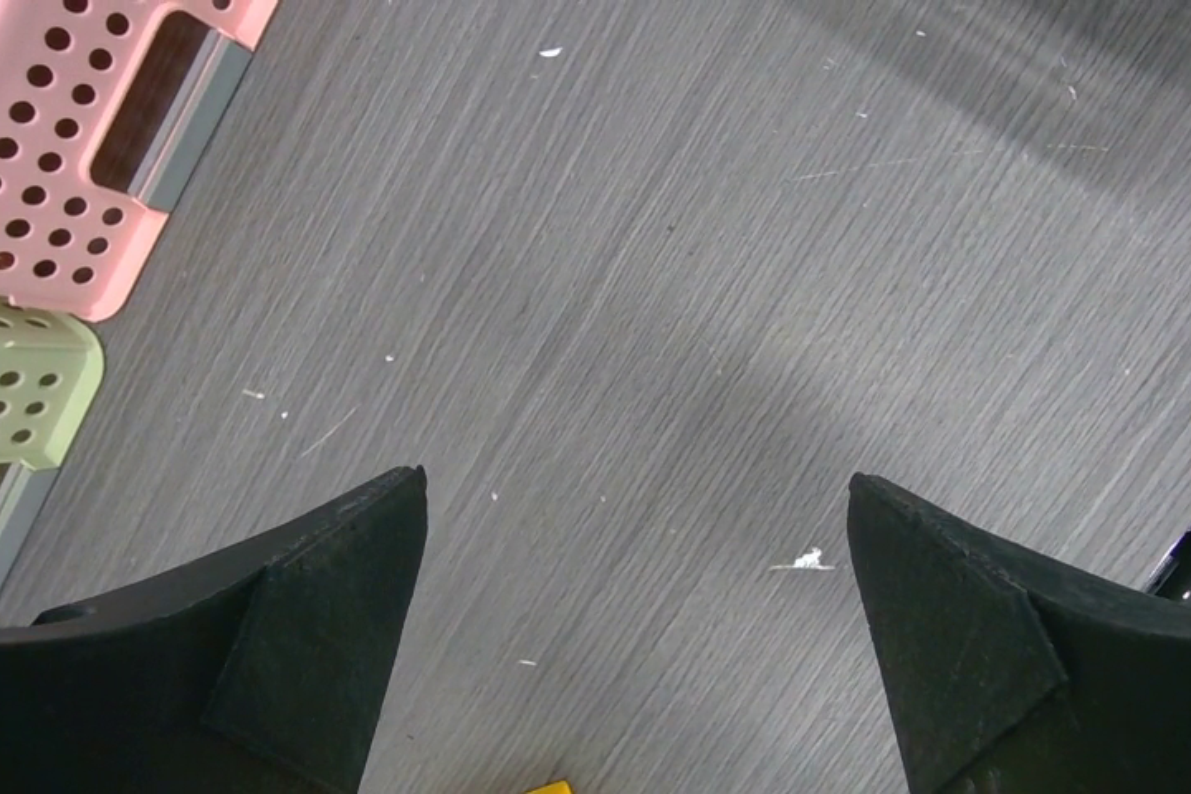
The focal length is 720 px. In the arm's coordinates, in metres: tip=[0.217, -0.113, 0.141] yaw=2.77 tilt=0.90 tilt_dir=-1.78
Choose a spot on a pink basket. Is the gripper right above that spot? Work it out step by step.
Pink basket: pixel (50, 235)
Going straight down, the gripper lands at: (706, 451)
Error right in the image ≈ -0.260 m
Error up in the image ≈ 0.086 m
Image right, in the arm's axes = (cos(yaw), sin(yaw)) = (cos(2.77), sin(2.77)) = (-0.932, 0.363)
Image up, in the arm's axes = (-sin(yaw), cos(yaw)) = (-0.363, -0.932)
Move = error right · image right + error up · image up = -0.260 · (-0.932, 0.363) + 0.086 · (-0.363, -0.932) = (0.211, -0.175) m
Goal = tip + move = (0.217, -0.113) + (0.211, -0.175) = (0.428, -0.288) m
Length of the move = √(0.211² + (-0.175)²) = 0.274 m
Lined up (within 0.02 m)? 0.274 ≥ 0.02, so no
